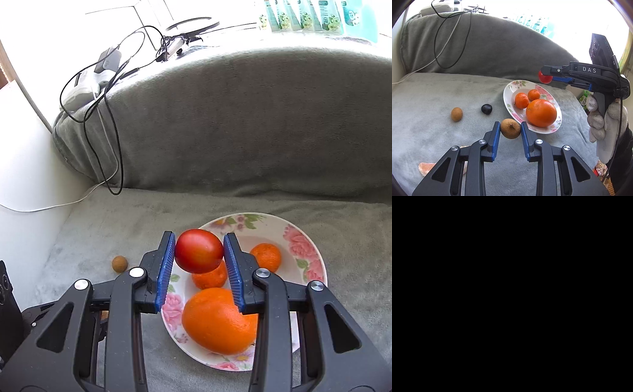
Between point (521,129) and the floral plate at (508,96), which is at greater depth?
floral plate at (508,96)
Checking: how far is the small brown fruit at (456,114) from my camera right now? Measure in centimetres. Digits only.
15.4
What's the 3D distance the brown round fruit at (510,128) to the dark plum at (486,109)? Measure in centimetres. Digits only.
9.8
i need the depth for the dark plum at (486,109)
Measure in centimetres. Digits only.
19.1
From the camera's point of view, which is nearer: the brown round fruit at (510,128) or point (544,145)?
point (544,145)
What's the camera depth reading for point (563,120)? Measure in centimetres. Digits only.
27.4
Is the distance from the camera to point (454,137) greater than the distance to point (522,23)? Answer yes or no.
No
